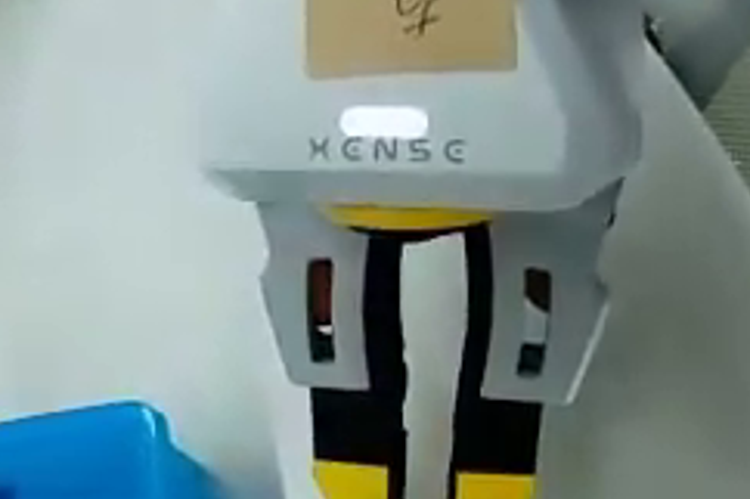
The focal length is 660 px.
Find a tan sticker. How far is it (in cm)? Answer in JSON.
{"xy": [382, 10], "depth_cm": 7.6}
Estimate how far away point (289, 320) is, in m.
0.16
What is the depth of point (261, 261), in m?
0.27
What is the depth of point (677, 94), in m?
0.31
